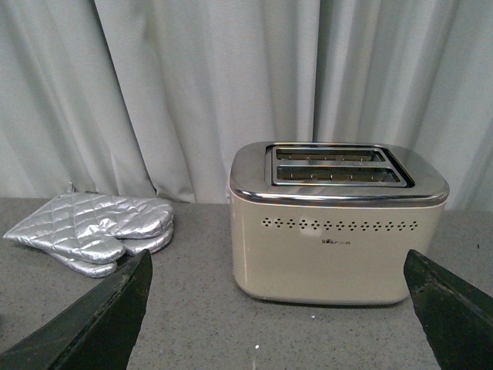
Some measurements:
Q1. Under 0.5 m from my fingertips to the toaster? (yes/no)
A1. yes

